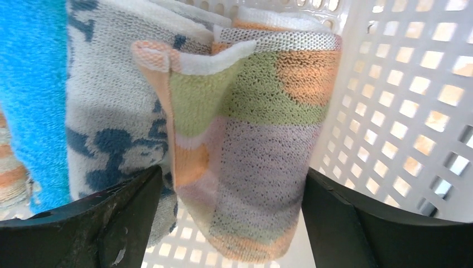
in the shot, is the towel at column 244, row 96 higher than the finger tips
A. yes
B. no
A. yes

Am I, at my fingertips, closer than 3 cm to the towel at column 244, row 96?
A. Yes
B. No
B. No

